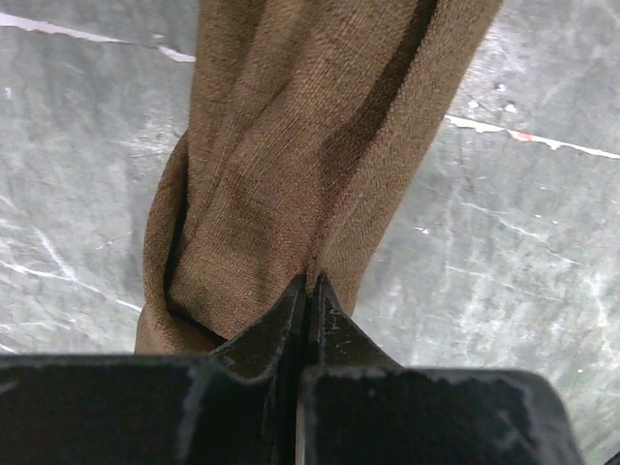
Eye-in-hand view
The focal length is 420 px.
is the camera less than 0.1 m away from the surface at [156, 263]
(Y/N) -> N
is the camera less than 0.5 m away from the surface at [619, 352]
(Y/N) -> Y
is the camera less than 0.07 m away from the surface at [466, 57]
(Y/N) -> N
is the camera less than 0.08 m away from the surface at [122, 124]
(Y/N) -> N
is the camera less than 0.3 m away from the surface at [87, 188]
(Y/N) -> Y
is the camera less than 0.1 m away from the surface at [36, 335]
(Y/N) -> N
